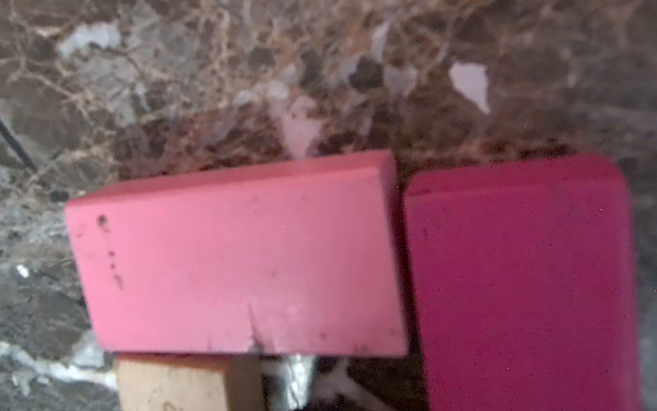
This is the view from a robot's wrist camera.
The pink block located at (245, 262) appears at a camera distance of 3 inches.
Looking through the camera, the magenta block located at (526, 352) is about 3 inches away.
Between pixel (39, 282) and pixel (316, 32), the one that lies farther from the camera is pixel (39, 282).
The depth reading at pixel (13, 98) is 4 inches.
